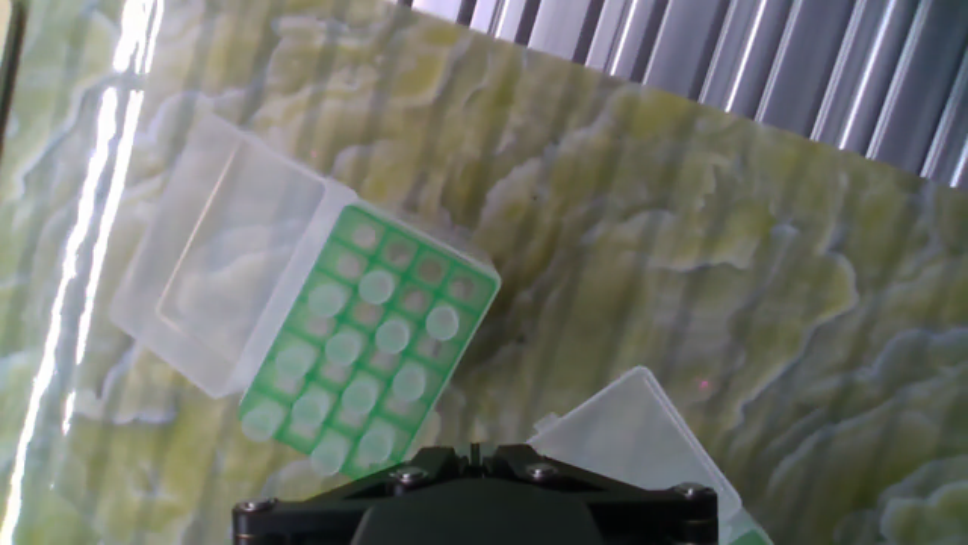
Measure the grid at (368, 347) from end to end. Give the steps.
Actual size ≈ 12.4 cm
Edges: (310, 460), (427, 236)
Size in the image = √((427 - 310)² + (460 - 236)²) = 253 px
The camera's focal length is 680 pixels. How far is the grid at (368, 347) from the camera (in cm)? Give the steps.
Depth = focal length · actual size / size in the image = 680 · 12.4 / 253 = 33.3 cm
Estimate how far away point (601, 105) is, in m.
0.450
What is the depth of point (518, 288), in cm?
46.5
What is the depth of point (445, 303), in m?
0.330
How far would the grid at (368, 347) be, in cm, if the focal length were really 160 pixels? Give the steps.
Depth = focal length · actual size / size in the image = 160 · 12.4 / 253 = 7.8 cm
